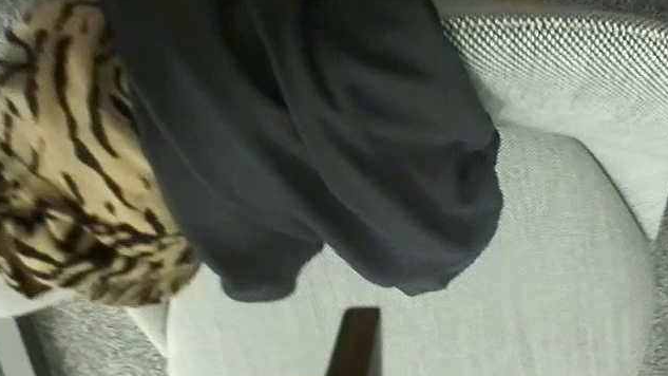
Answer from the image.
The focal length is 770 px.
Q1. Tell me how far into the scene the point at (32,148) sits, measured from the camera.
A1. 279 millimeters

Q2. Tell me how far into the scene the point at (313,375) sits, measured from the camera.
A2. 699 millimeters

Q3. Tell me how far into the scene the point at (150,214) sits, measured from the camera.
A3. 280 millimeters

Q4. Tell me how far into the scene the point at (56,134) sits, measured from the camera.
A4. 272 millimeters

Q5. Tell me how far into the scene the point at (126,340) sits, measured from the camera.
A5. 1222 millimeters

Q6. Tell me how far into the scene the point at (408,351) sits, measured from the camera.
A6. 680 millimeters

